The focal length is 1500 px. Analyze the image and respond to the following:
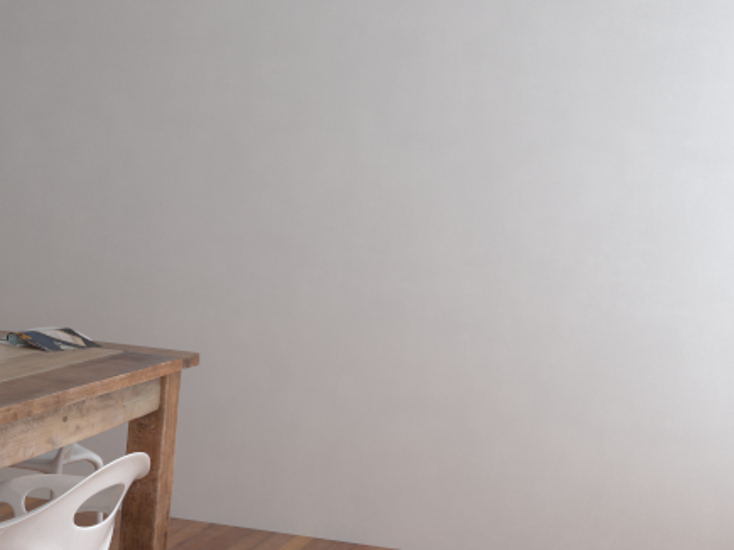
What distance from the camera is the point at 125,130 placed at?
526cm

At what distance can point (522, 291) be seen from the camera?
4.95 m

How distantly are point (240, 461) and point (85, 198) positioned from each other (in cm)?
108

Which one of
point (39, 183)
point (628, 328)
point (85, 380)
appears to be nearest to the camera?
point (85, 380)

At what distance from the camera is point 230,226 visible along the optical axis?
5.19 m

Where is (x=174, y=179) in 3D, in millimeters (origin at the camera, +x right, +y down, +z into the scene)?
(-675, -335, 5227)

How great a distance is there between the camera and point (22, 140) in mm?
5360

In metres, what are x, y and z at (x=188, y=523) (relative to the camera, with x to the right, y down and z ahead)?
(-0.61, 0.85, 5.21)

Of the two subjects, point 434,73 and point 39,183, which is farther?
point 39,183

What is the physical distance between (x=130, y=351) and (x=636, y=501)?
1.84 m

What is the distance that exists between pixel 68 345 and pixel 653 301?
1940 millimetres

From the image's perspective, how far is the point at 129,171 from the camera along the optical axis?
5269 millimetres

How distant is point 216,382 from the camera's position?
17.1 ft

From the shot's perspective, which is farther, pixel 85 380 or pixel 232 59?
pixel 232 59

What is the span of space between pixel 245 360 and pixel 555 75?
144 cm

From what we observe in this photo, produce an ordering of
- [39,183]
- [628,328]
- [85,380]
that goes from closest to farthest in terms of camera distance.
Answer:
[85,380], [628,328], [39,183]

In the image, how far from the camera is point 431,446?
5.05m

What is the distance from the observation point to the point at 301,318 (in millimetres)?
5138

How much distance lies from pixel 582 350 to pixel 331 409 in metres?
0.88

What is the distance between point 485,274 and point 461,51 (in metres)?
0.75

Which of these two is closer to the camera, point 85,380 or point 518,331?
point 85,380

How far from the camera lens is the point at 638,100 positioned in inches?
190

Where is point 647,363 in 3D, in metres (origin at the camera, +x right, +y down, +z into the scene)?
(0.90, 0.28, 4.86)
